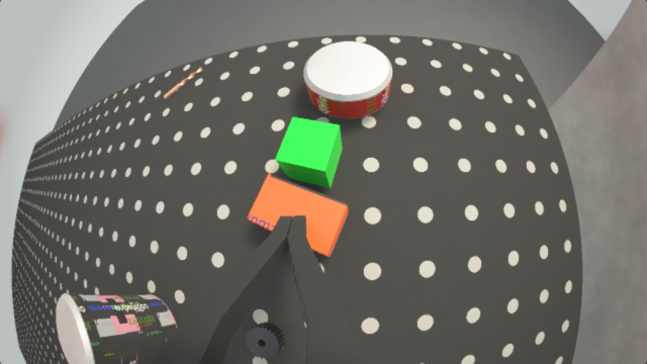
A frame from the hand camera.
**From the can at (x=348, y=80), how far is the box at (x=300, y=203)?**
11.4 cm.

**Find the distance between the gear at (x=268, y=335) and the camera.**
14.5 cm.

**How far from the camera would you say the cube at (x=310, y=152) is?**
16.5 cm.

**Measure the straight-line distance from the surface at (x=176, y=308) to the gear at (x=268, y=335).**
10.8 cm.

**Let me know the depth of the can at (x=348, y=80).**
18.8 cm.

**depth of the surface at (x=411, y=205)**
18.0 cm.

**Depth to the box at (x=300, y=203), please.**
16.6 cm.

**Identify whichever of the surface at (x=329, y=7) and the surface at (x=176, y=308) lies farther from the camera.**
The surface at (x=329, y=7).

